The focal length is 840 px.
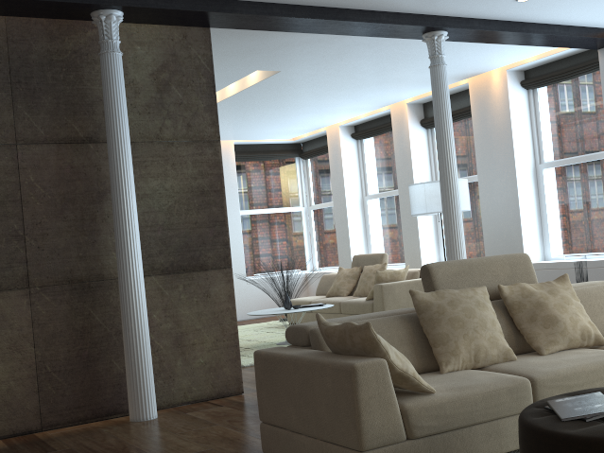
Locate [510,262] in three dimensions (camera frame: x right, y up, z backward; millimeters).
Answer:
(1243, -214, -4947)

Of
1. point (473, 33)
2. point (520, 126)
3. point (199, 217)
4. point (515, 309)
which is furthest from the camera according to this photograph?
point (520, 126)

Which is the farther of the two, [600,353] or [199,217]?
[199,217]

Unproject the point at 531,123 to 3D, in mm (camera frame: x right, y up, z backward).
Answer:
(2794, 1253, -10117)

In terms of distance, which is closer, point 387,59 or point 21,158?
point 21,158

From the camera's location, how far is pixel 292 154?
14.9 m

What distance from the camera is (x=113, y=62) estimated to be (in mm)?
5977

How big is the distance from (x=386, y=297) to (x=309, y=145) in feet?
17.7

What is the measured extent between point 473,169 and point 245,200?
4749 mm

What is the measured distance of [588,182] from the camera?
941 cm

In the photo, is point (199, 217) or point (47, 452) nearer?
point (47, 452)

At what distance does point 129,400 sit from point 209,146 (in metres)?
2.03

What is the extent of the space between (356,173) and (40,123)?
7.98 metres

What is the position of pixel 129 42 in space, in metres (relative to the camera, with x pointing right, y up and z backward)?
(-1.29, 1.38, -6.35)

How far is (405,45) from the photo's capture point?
8271 millimetres

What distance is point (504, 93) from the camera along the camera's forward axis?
10037 mm

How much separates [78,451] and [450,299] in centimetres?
244

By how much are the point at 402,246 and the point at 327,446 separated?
356 inches

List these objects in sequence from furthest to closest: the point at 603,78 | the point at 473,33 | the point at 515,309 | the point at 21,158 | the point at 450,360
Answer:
the point at 603,78, the point at 473,33, the point at 21,158, the point at 515,309, the point at 450,360

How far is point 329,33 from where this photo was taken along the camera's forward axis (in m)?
7.13

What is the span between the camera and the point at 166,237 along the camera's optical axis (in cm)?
639

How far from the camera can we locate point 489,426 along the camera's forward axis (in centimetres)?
386

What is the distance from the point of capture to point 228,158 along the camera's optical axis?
14112 mm
